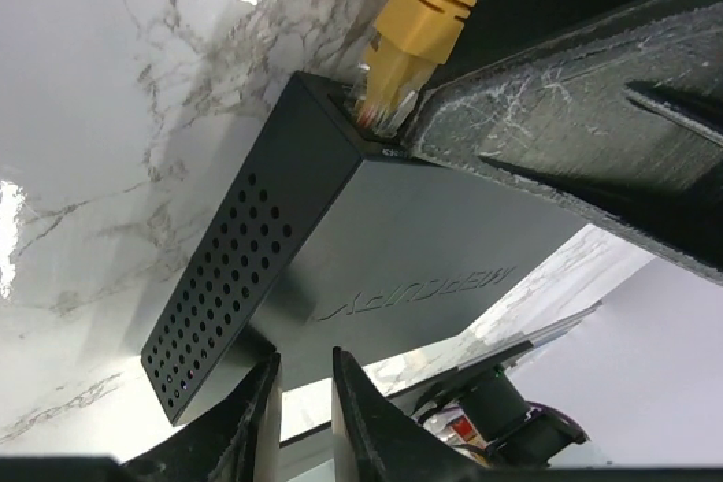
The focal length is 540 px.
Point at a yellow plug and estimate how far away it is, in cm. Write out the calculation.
Location: (419, 22)
Opposite edges: (375, 21), (447, 58)
Size in the image = √((447 − 375)² + (58 − 21)²) = 81 px
Real size ≈ 1.4 cm
Depth = focal length × real size / size in the image = 540 × 1.4 / 81 = 9.3 cm
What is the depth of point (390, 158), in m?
0.099
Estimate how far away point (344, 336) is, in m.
0.167
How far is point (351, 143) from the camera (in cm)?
9.5
